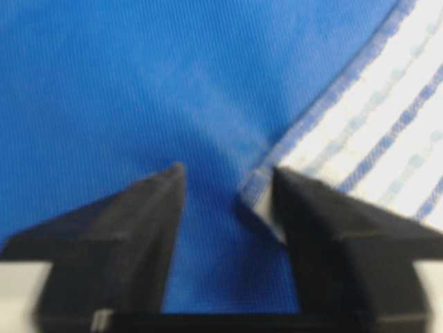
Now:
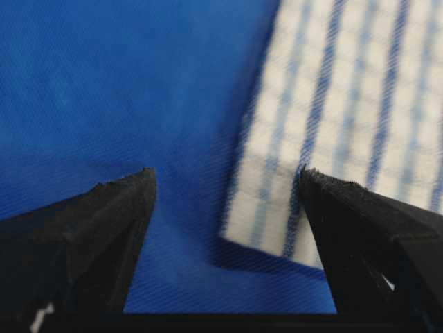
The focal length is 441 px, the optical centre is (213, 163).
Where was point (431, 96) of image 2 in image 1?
out of view
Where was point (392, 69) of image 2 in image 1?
out of view
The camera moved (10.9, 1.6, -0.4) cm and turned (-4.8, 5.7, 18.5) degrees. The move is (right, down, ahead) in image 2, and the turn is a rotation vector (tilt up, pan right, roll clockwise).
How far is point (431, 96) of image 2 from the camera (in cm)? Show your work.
In image 1: out of view, so can't triangulate
Depth ≈ 17.7 cm
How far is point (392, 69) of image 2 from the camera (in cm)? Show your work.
In image 1: out of view, so can't triangulate
Depth ≈ 17.8 cm
